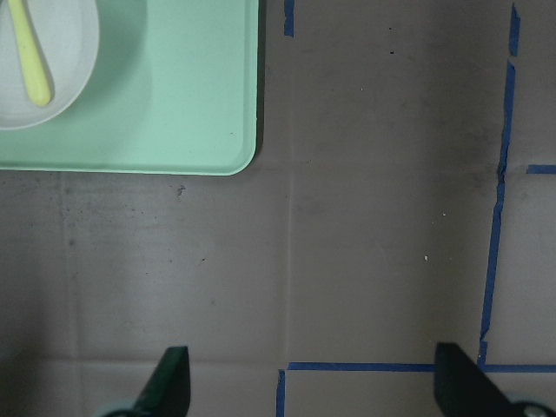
L/R of the spoon w.r.t. gripper: Left
the spoon observed depth: 41.7 centimeters
the spoon above/below tool axis (wrist cam): Up: 16.0 centimeters
